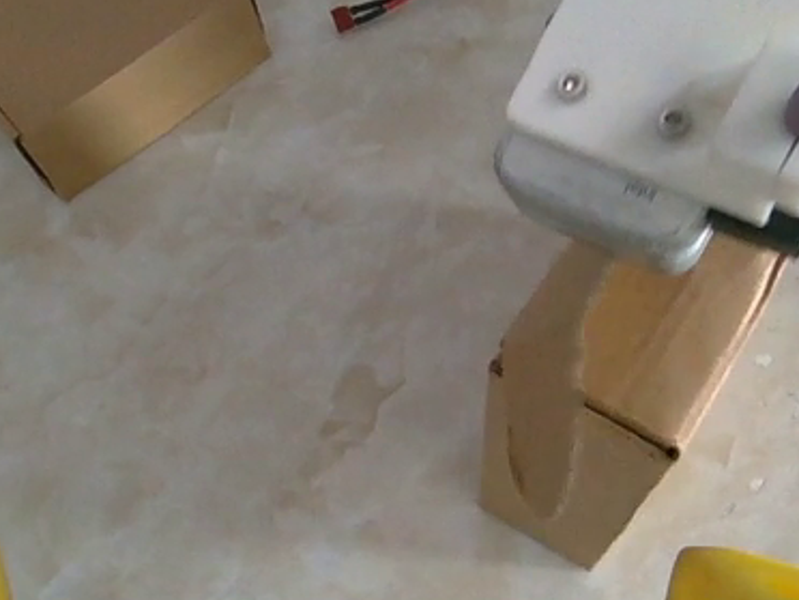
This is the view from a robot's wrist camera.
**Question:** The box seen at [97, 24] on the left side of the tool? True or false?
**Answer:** True.

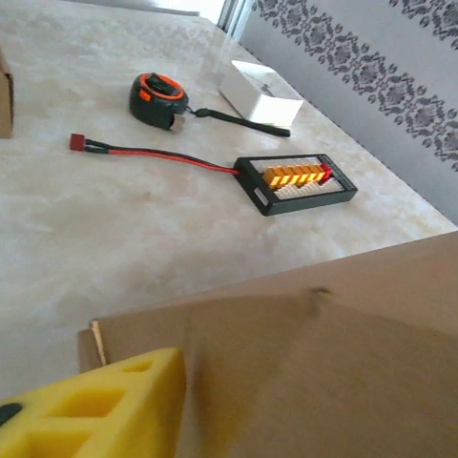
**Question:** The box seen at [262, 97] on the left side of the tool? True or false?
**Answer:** True.

